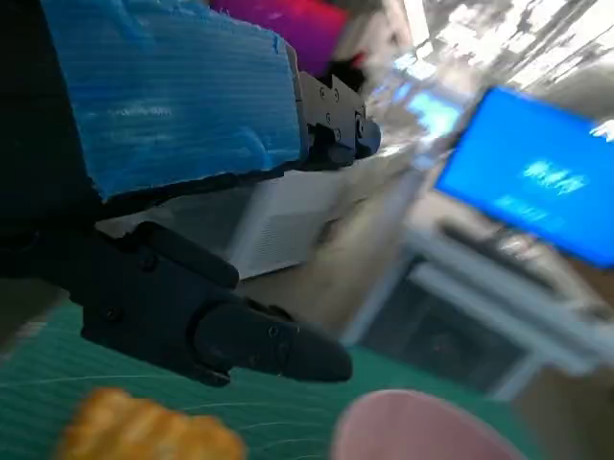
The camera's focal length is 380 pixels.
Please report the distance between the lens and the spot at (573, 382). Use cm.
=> Close to 243.7 centimeters.
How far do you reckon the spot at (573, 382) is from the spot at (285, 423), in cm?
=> I get 286.1 centimeters.
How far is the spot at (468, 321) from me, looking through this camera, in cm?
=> The spot at (468, 321) sits about 128.5 centimeters away.
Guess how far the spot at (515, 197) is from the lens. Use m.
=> Depth: 1.145 meters.
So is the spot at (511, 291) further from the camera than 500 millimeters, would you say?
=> Yes.
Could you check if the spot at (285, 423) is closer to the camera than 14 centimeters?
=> No.
